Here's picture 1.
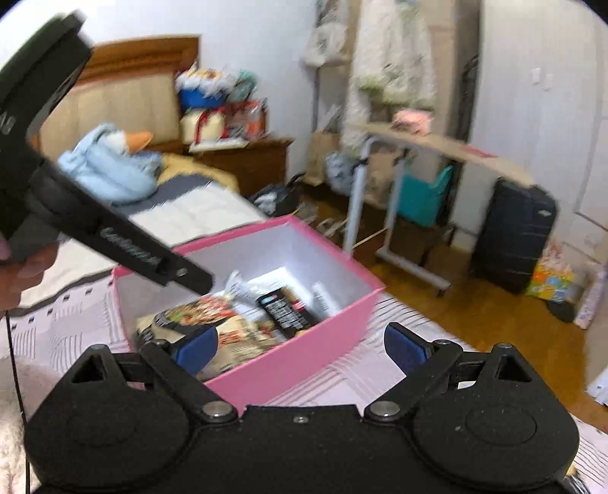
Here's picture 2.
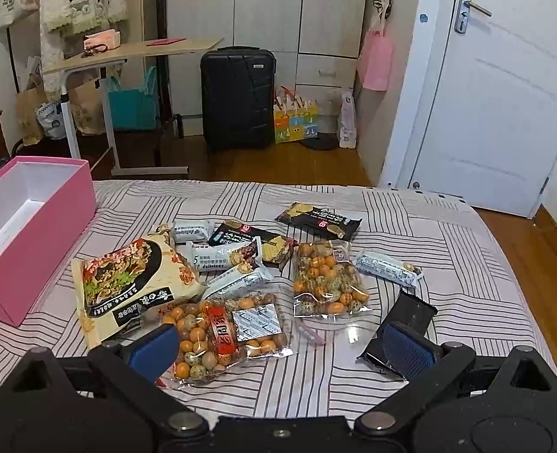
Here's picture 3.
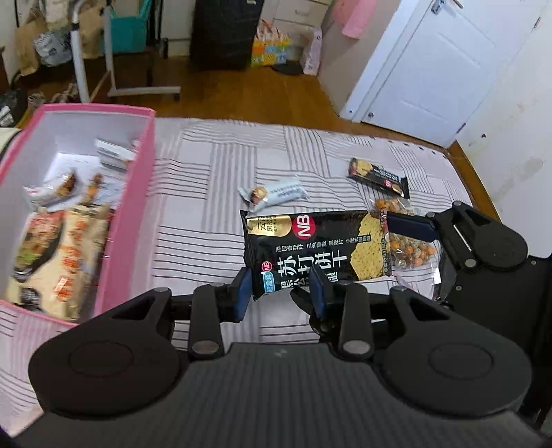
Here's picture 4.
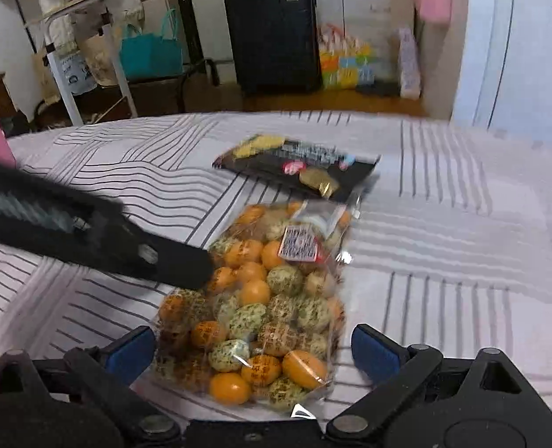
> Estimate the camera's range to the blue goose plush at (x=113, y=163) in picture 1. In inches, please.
27.1
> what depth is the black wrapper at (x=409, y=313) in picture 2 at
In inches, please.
15.1
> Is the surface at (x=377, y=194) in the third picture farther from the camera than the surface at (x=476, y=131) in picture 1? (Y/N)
N.
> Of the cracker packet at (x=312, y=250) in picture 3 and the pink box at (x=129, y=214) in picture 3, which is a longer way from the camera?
pink box
